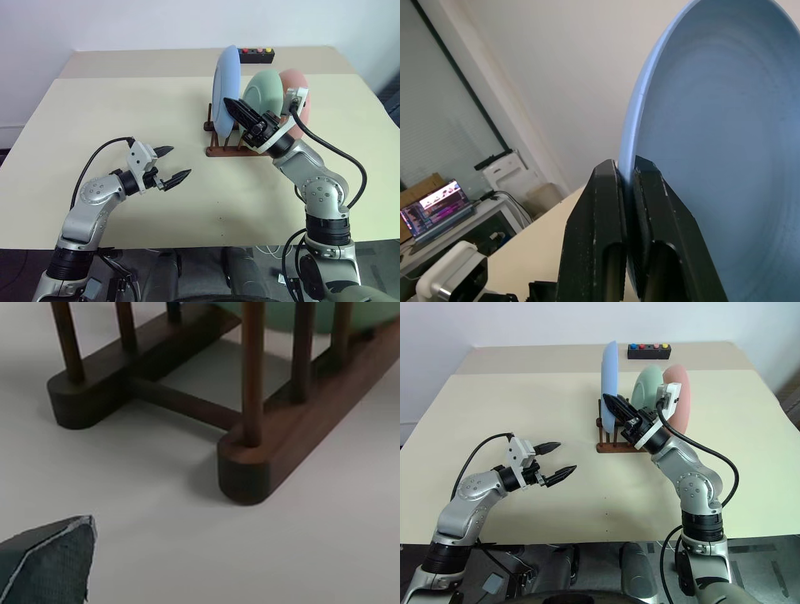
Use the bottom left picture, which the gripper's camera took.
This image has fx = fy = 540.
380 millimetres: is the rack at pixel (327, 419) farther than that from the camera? no
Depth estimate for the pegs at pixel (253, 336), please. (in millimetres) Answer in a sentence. The pegs at pixel (253, 336) has a depth from the camera of 192 millimetres.
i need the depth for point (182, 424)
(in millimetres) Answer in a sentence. The estimated depth of point (182, 424) from the camera is 270 millimetres.
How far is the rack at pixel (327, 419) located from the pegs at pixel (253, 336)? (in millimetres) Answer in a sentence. A straight line from the rack at pixel (327, 419) to the pegs at pixel (253, 336) would be 74 millimetres long.
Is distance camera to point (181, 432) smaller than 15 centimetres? no
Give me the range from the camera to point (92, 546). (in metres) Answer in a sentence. The distance between the lens and point (92, 546) is 0.103 metres.
